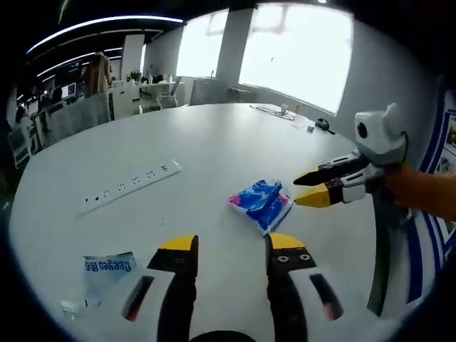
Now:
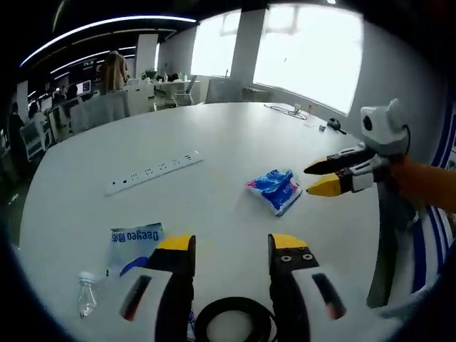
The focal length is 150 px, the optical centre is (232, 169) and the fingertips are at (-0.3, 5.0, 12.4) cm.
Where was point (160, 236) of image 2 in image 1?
[132, 267]
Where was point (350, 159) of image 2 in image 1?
[343, 168]
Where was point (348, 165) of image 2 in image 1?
[339, 175]
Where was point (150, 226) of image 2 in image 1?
[121, 255]
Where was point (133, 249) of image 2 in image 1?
[107, 279]
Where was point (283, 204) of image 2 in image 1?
[271, 222]
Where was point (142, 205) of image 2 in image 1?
[114, 227]
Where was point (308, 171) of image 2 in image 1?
[298, 182]
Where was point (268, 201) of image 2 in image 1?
[254, 221]
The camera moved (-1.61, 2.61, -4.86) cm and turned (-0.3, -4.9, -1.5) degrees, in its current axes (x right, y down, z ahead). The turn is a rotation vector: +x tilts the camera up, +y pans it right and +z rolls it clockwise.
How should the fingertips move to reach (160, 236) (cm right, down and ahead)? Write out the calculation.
Same point in image 1: (132, 267)
Lens distortion: too large to triangulate
Estimated depth ~ 20.4 cm
Right of the camera ~ -11.5 cm
Down from the camera ~ 10.8 cm
Offset = (right, down, depth) - fingertips = (-11.5, 10.8, 20.4) - (-0.3, 5.0, 12.4) = (-11.2, 5.8, 8.0) cm
Between the fingers? no
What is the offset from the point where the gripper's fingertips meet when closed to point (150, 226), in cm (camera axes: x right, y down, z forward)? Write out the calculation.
Same point in image 1: (121, 255)
Lens distortion: too large to triangulate
Estimated depth ~ 20.7 cm
Right of the camera ~ -13.3 cm
Down from the camera ~ 9.3 cm
Offset = (right, down, depth) - fingertips = (-13.3, 9.3, 20.7) - (-0.3, 5.0, 12.4) = (-13.0, 4.3, 8.3) cm
Between the fingers? no
